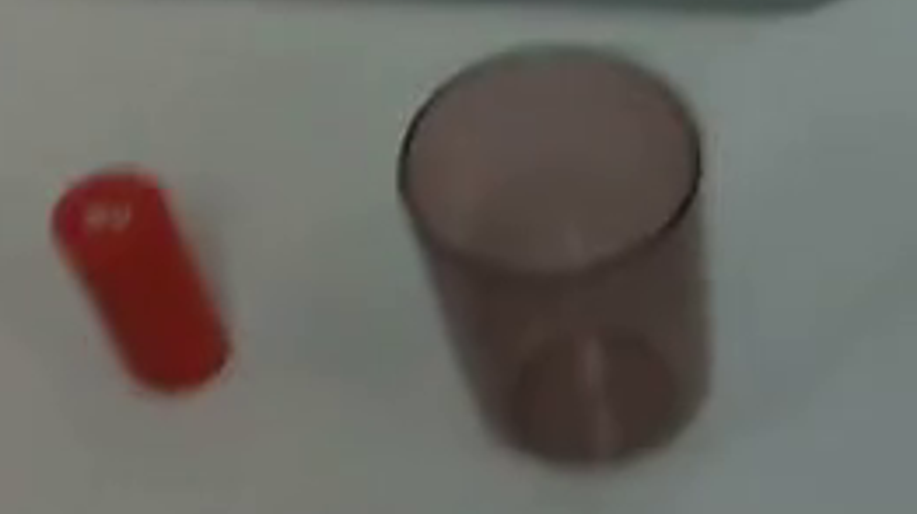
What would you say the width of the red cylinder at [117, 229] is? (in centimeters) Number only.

2.6

